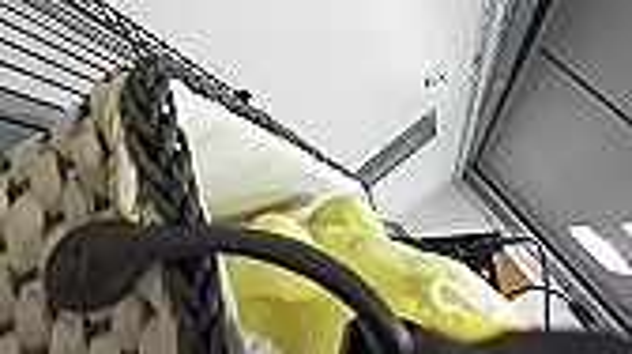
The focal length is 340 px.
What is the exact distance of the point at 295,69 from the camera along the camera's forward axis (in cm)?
89.5

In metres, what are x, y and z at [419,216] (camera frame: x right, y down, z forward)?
(1.242, 0.347, 3.882)

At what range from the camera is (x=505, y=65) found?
5.362 ft

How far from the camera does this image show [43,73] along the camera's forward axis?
56.6 cm

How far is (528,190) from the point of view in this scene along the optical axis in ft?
10.353

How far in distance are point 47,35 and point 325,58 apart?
614mm

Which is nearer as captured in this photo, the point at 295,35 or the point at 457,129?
the point at 295,35

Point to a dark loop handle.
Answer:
(189, 250)

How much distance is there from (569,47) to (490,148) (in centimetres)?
182.4

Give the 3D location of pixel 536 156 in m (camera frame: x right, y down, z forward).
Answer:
(1.736, -0.233, 2.594)

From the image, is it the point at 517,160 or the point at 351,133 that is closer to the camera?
the point at 351,133

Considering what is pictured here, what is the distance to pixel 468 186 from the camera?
3860 millimetres

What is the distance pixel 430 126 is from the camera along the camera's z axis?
1.884 metres

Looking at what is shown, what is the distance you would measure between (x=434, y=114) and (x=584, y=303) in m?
2.922

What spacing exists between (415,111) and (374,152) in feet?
0.951

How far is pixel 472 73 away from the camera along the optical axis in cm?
159.5

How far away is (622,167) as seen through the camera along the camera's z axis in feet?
6.003

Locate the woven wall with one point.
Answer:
(58, 216)

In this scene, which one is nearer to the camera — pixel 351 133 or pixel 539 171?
pixel 351 133
